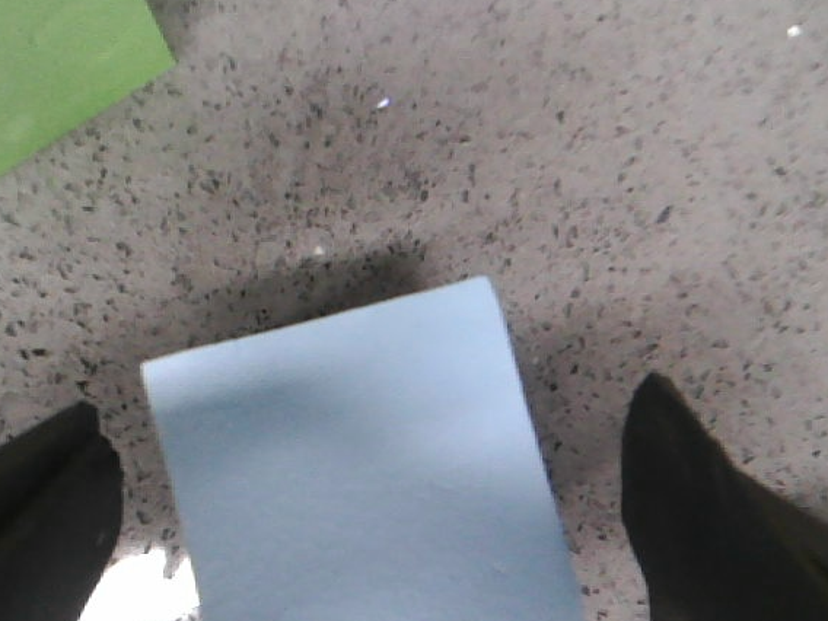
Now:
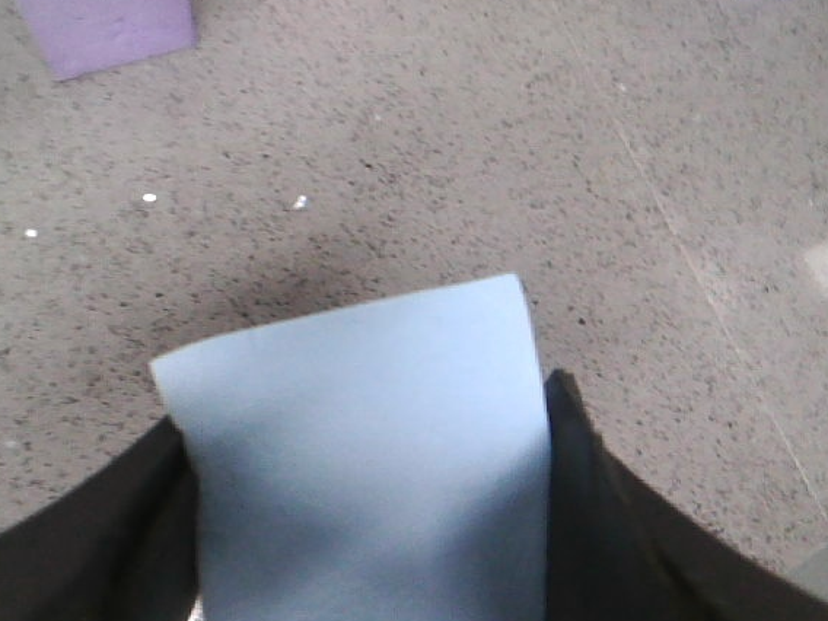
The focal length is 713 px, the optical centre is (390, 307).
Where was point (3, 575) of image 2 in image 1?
on the gripper
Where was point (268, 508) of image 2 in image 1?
moved
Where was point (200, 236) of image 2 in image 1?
[505, 245]
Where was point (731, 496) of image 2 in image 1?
out of view
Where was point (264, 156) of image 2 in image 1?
[624, 130]
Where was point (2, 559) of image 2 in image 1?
on the gripper
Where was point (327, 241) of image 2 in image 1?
[700, 287]
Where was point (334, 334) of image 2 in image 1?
moved
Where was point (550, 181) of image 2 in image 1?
out of view
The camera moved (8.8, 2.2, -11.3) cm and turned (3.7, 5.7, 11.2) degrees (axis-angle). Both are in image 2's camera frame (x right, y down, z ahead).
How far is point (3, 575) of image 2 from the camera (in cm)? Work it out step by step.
Same point in image 1: it moves with the camera, so can't triangulate
Estimated depth ≈ 7.0 cm
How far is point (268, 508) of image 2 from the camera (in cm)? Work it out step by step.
Same point in image 1: it moved, so can't triangulate
Estimated depth ≈ 10.5 cm
